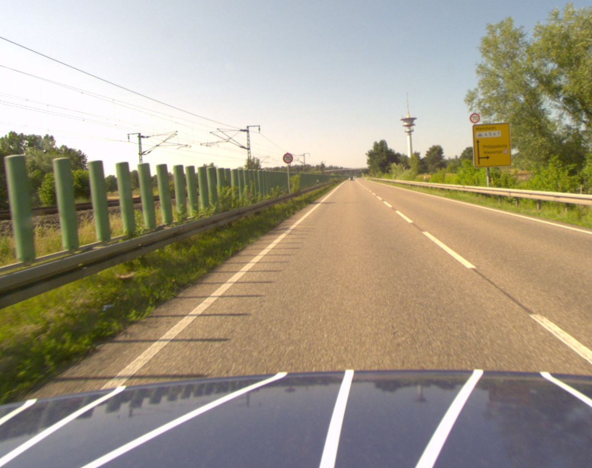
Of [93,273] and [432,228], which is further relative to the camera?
[432,228]

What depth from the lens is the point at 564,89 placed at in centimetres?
1966

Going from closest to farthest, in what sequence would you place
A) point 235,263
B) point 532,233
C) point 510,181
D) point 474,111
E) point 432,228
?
1. point 235,263
2. point 532,233
3. point 432,228
4. point 510,181
5. point 474,111

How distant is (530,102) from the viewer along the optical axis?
19.3 m

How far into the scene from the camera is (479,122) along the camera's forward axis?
2003 cm

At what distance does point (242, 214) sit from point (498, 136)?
16.2 meters

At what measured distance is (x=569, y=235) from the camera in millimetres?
8728

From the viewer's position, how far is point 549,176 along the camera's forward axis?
52.6 ft

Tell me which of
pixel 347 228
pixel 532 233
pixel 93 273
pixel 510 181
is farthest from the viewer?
pixel 510 181

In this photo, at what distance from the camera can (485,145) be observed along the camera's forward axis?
20149mm

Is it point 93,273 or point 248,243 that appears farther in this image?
point 248,243

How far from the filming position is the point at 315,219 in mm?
14741

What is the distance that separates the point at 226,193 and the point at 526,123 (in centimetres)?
2154

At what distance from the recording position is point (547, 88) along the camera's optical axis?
2020 centimetres

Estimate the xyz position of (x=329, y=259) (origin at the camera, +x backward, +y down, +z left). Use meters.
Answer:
(-7.80, 0.49, -0.72)

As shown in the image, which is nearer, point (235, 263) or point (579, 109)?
point (235, 263)

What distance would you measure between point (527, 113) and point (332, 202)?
1268 cm

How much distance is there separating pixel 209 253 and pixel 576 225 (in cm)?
980

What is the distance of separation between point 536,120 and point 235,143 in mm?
34049

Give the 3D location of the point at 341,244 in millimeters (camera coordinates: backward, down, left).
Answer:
(-9339, 250, -1141)

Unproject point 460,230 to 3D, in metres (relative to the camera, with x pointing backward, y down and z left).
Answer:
(-10.44, -0.09, -4.74)

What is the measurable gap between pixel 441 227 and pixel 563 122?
836 inches

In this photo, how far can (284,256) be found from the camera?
27.4 ft
